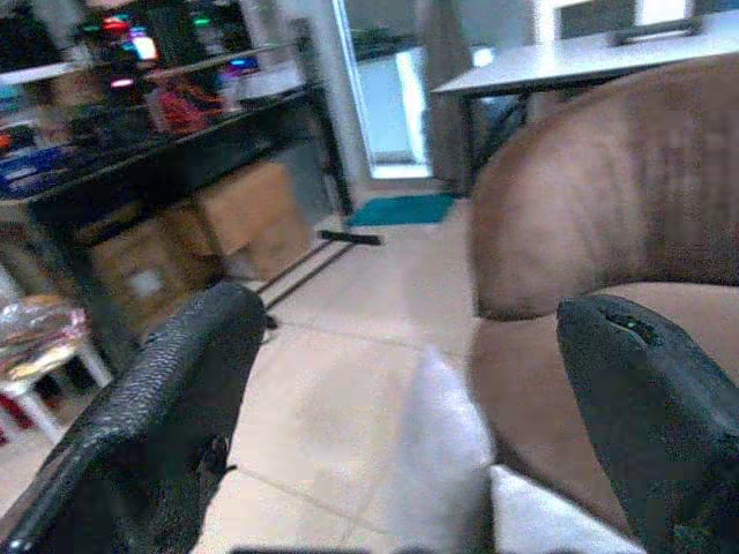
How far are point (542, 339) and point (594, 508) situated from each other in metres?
0.274

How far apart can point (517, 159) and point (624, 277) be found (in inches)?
12.04

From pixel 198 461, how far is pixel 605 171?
91.4cm

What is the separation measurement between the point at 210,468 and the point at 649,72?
1.055 m

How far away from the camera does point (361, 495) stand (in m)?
1.038

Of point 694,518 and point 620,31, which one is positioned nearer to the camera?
point 694,518

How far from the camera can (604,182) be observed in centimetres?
84.0

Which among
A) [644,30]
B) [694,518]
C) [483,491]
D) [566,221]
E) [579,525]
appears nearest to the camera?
[694,518]

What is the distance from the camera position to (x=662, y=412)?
67mm

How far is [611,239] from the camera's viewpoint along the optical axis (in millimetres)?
860

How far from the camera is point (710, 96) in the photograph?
0.797 m

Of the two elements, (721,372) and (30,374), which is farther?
(30,374)

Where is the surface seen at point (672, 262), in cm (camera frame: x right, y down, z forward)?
(54.0, -2.6, 85.5)

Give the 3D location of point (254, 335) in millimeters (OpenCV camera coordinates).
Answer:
(-23, 11, 90)

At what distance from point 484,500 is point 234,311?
691 mm

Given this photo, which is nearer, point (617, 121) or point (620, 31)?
point (617, 121)

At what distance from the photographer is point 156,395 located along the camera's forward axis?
0.205 ft

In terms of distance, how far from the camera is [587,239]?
2.790 ft

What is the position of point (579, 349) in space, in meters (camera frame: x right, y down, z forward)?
(0.039, 0.014, 0.089)

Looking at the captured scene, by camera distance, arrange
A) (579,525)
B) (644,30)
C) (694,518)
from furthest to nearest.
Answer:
(644,30), (579,525), (694,518)

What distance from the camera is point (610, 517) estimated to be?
55.9 centimetres

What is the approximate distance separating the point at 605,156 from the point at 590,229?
132 mm

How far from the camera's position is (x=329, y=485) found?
107.9 cm
